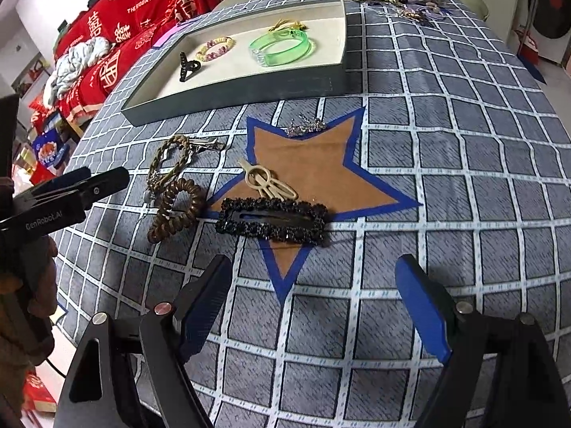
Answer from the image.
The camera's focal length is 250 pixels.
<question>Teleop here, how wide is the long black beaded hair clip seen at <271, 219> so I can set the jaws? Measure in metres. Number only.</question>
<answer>0.027</answer>
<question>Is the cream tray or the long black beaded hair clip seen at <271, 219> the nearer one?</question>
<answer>long black beaded hair clip</answer>
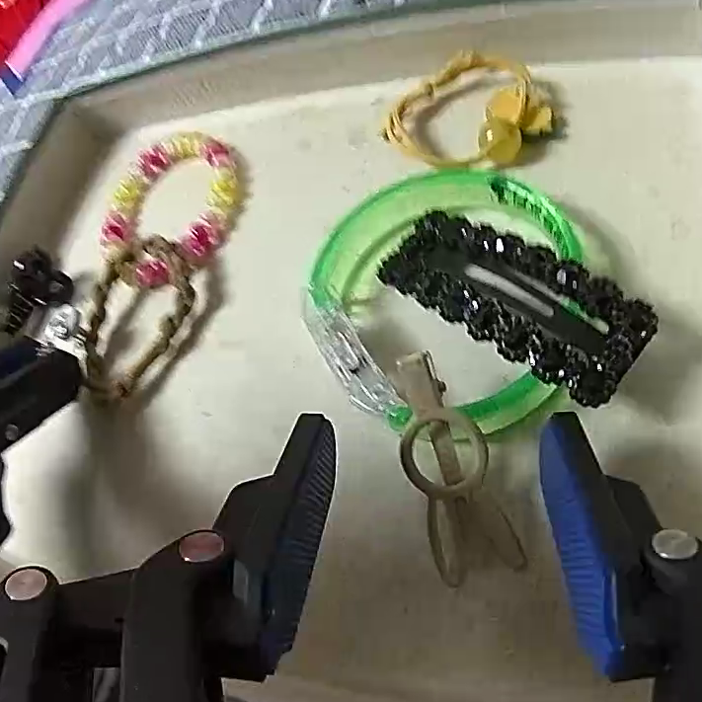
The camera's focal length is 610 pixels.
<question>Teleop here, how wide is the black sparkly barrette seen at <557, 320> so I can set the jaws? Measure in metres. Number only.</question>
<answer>0.027</answer>
